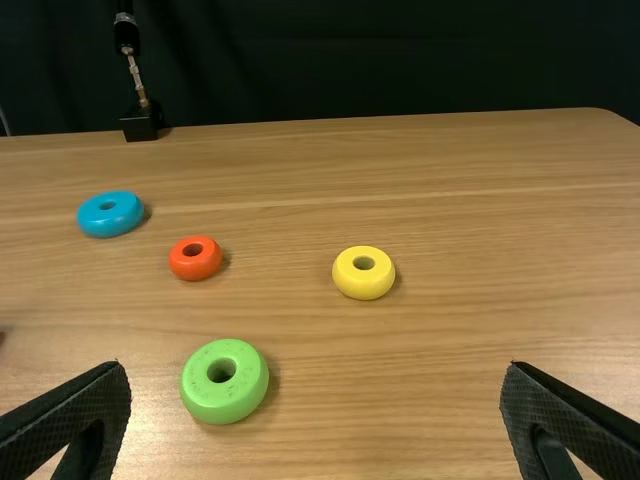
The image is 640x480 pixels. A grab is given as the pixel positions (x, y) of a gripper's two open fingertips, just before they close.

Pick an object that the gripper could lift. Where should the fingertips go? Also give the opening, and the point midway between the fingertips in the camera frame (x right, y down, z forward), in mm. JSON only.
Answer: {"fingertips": [[159, 275], [234, 253]], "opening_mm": 65, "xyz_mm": [-100, 20, 334]}

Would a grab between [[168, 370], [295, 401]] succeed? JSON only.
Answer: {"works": true}

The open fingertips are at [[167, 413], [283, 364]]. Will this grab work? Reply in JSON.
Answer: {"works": true}

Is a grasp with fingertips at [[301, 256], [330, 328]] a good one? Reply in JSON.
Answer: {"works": false, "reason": "misses"}

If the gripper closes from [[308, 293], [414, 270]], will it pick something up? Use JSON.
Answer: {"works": true}

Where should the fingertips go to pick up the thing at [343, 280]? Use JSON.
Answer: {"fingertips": [[319, 276], [406, 282]]}

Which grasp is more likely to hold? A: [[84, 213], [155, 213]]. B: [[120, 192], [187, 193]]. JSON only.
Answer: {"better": "A", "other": "misses"}

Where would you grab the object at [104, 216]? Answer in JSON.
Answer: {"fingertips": [[70, 234], [154, 206]]}

